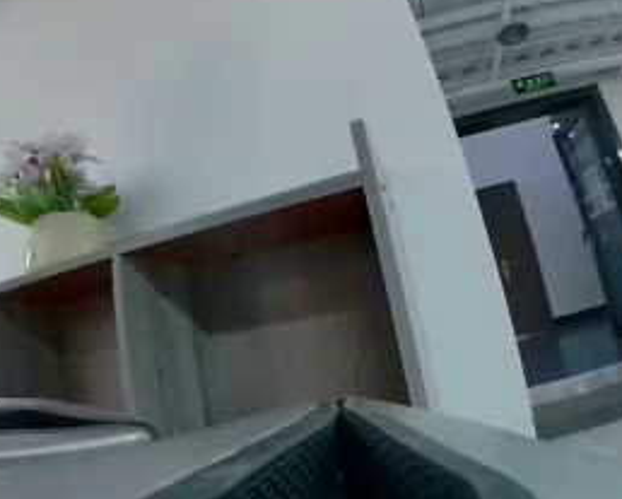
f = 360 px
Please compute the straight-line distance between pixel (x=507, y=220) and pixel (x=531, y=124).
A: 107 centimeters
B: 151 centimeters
A
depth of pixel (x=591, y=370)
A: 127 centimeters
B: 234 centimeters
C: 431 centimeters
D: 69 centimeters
B
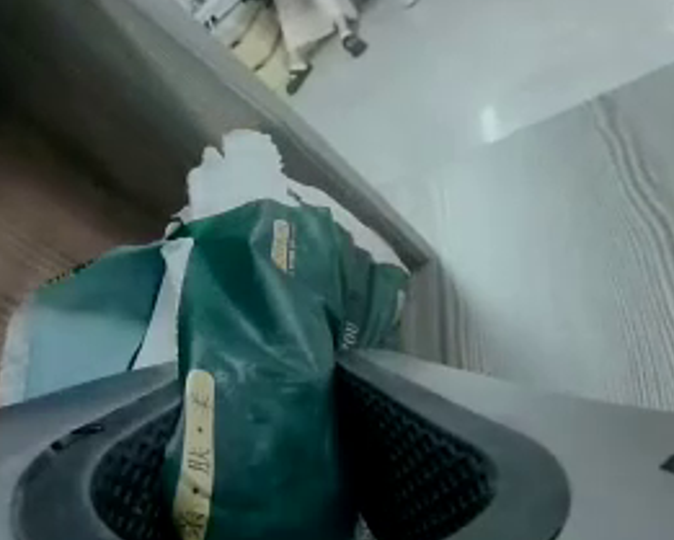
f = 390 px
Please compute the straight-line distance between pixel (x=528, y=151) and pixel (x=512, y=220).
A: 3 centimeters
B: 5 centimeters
B
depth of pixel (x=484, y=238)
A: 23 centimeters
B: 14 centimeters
A
